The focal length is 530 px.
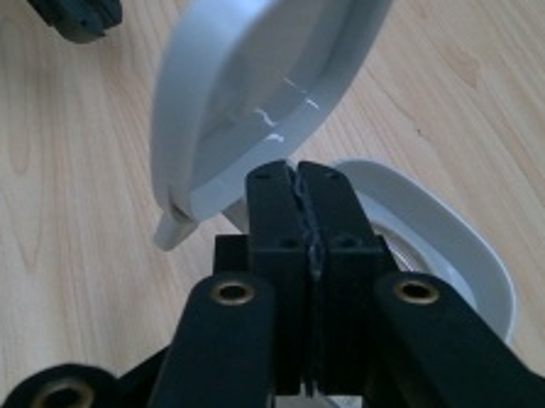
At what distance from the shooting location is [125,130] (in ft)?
0.907

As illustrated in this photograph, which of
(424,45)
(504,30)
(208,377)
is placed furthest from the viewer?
(504,30)

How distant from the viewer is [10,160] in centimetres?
25.1

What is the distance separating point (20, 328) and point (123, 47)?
167 millimetres

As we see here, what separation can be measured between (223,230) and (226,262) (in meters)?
0.175

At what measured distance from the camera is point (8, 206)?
0.787 feet

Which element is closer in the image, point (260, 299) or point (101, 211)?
point (260, 299)

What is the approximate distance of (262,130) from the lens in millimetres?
161

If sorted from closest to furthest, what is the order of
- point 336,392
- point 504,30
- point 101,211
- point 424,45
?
1. point 336,392
2. point 101,211
3. point 424,45
4. point 504,30

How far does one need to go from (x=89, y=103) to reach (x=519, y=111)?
0.282 m

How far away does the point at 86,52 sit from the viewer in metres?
0.294

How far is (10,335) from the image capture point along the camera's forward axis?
0.215 meters

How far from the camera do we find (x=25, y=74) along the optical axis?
0.275 meters

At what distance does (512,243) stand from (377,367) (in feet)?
0.867

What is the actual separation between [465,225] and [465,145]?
176 mm

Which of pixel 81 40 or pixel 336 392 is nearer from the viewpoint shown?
pixel 336 392

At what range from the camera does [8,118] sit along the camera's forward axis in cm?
26.0

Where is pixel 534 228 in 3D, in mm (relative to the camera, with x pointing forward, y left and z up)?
(321, -153, -14)

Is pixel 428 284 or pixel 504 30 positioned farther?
pixel 504 30

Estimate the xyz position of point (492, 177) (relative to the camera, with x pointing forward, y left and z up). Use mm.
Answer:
(332, -134, 17)

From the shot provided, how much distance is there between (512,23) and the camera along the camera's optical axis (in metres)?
0.417

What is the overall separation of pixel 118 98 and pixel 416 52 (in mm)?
208

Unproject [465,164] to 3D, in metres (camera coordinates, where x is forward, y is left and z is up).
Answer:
(0.330, -0.117, 0.024)
